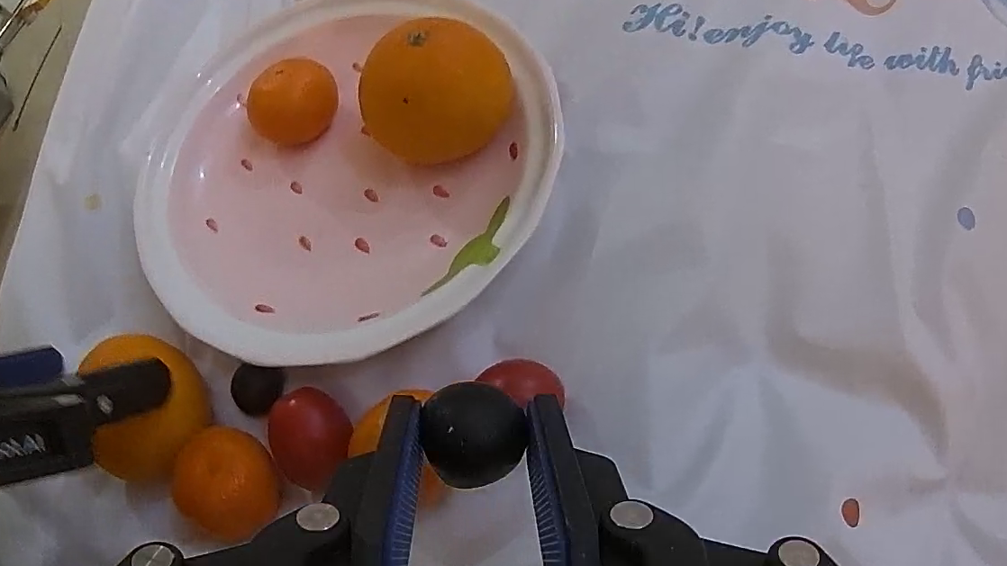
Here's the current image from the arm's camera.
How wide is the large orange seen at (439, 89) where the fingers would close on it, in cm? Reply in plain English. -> The real-world width of the large orange seen at (439, 89) is close to 6.4 centimeters.
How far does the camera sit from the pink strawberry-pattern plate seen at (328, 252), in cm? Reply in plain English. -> The camera sees the pink strawberry-pattern plate seen at (328, 252) at a depth of 23.7 centimeters.
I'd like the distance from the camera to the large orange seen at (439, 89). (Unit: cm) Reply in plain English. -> In camera coordinates, the large orange seen at (439, 89) has a depth of 20.4 centimeters.
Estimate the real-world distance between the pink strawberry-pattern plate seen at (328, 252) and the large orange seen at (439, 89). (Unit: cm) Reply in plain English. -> Straight-line distance, the pink strawberry-pattern plate seen at (328, 252) to the large orange seen at (439, 89): 8.6 centimeters.
